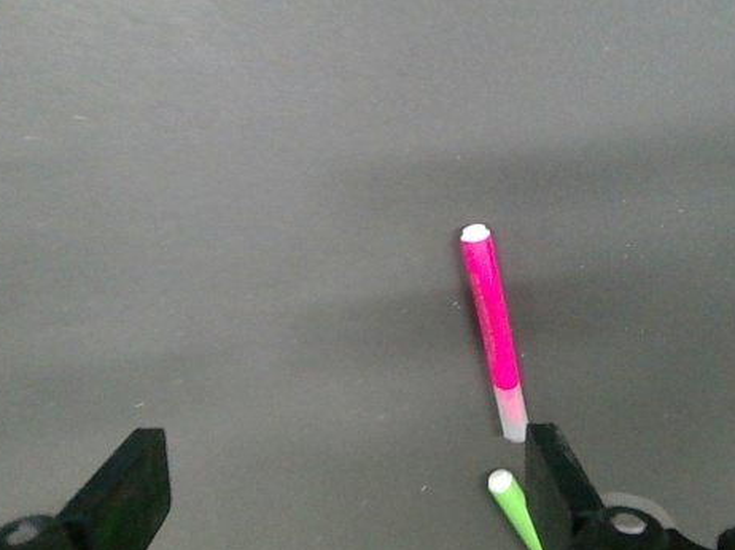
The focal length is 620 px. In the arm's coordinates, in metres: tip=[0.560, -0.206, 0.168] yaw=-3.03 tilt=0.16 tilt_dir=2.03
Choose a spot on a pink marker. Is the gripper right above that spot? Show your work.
Pink marker: at (476, 242)
Where the gripper would land: (350, 273)
Offset right in the picture ≈ 0.065 m
Offset up in the picture ≈ 0.018 m
Picture right, in the arm's axes = (cos(yaw), sin(yaw)) = (cos(-3.03), sin(-3.03)) = (-0.994, -0.111)
Picture up, in the arm's axes = (-sin(yaw), cos(yaw)) = (0.111, -0.994)
Move = offset right × picture right + offset up × picture up = 0.065 × (-0.994, -0.111) + 0.018 × (0.111, -0.994) = (-0.063, -0.025) m
New position = tip + move = (0.560, -0.206) + (-0.063, -0.025) = (0.497, -0.231) m
Distance to move = √((-0.063)² + (-0.025)²) = 0.068 m
Lined up (within 0.02 m)? 0.068 ≥ 0.02, so no
